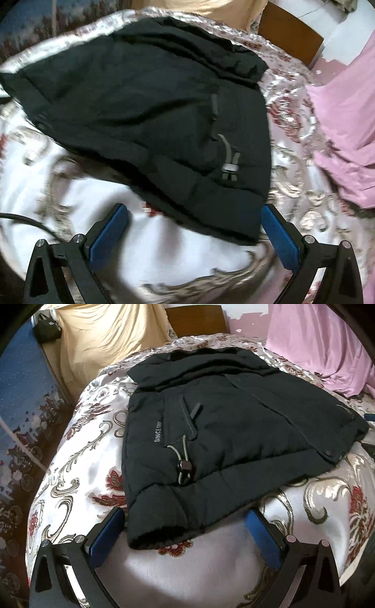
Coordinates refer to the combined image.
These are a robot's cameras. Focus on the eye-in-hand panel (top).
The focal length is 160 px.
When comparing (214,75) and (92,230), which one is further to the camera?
(214,75)

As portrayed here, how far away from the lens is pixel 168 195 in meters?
0.116

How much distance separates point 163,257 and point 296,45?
1978mm

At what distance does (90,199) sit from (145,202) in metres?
0.045

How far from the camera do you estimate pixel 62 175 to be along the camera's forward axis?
101 millimetres

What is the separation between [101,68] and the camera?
0.755 feet

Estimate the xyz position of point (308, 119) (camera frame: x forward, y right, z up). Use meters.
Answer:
(0.380, 0.370, 0.105)

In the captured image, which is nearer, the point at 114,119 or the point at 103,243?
the point at 103,243

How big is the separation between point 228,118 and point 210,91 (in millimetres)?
72

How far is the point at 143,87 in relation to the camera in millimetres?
215

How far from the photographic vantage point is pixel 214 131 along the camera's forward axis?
16.7 cm

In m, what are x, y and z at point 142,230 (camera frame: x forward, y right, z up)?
(0.099, -0.033, -0.055)

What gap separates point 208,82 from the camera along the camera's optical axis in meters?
0.272

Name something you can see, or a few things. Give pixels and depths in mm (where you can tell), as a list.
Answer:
- pink sheet (359, 119)
- bedspread (165, 263): 80 mm
- jacket (139, 109)
- black cable (24, 221)

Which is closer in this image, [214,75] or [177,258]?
[177,258]

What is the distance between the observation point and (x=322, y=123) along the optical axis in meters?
0.430

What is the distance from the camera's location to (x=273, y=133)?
0.881ft

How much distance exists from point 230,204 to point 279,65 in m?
0.924
